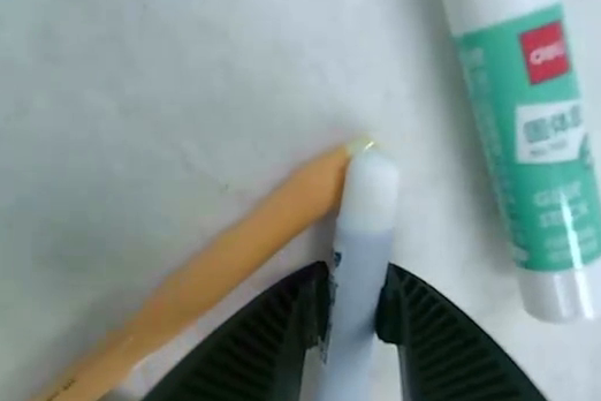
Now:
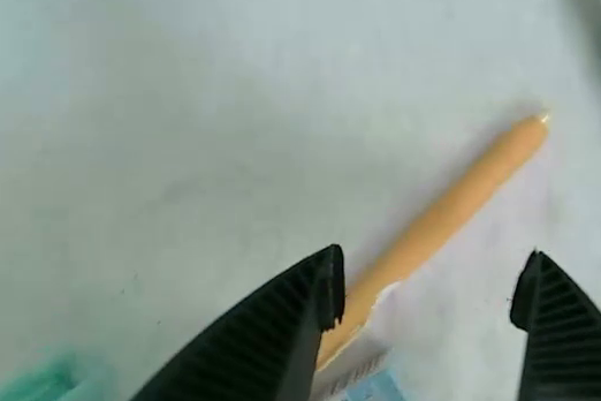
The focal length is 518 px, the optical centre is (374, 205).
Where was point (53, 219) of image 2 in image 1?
out of view
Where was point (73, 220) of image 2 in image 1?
out of view
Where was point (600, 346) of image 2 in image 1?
on the gripper
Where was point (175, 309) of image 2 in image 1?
out of view
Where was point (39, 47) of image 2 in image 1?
out of view
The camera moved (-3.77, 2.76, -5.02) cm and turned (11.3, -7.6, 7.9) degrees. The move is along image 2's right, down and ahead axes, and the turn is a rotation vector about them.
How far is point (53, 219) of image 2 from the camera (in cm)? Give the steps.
In image 1: out of view, so can't triangulate
Depth by eye ≈ 18.9 cm
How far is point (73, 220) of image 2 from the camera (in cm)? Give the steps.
In image 1: out of view, so can't triangulate
Depth by eye ≈ 18.8 cm
